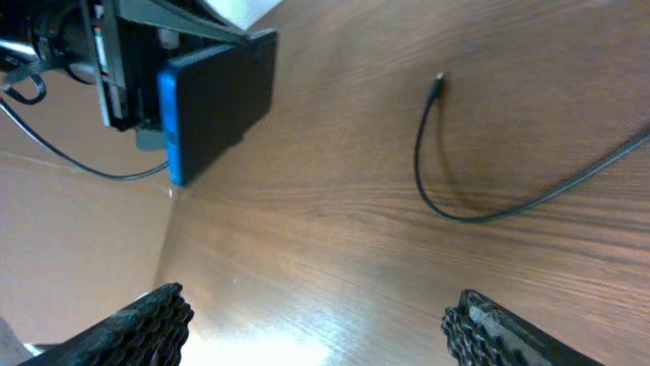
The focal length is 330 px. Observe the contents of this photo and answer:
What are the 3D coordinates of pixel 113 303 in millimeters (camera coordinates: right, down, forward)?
(-525, 305, 821)

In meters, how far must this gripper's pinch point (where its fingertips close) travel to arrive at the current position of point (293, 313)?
0.330

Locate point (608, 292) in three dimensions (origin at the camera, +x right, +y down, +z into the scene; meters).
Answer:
(0.163, 0.063, 0.185)

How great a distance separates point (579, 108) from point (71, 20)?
1.188 ft

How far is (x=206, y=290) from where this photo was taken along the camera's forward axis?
2.000 ft

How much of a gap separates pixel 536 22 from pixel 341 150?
0.224 m

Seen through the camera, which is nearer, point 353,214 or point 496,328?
point 496,328

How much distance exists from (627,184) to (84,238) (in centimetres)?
97.0

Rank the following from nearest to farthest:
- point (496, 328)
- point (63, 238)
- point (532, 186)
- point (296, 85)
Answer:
1. point (496, 328)
2. point (532, 186)
3. point (296, 85)
4. point (63, 238)

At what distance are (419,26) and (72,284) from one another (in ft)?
2.991

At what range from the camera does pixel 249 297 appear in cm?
48.5

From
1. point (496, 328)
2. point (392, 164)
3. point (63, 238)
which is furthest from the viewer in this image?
point (63, 238)

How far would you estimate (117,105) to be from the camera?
25.5cm

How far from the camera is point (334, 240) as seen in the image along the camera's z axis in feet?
1.224

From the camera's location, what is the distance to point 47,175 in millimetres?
752

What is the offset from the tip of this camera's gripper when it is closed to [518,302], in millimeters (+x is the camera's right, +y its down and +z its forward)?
(132, 46, 124)

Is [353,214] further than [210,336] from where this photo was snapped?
No

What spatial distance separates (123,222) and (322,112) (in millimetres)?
668

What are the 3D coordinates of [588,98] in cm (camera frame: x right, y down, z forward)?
(17.6, -5.5, 21.6)

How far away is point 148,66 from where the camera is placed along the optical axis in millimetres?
261

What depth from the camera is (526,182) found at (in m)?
0.233

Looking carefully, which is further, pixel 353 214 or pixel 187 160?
pixel 353 214

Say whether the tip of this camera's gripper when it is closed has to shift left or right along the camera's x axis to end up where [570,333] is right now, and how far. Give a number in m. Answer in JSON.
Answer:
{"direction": "right", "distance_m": 0.148}

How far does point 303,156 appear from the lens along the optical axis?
0.465 metres

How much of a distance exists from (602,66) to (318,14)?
1.388ft

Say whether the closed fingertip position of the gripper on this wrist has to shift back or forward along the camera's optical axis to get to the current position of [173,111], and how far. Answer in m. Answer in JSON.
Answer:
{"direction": "forward", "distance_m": 0.083}

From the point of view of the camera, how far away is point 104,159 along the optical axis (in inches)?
32.19
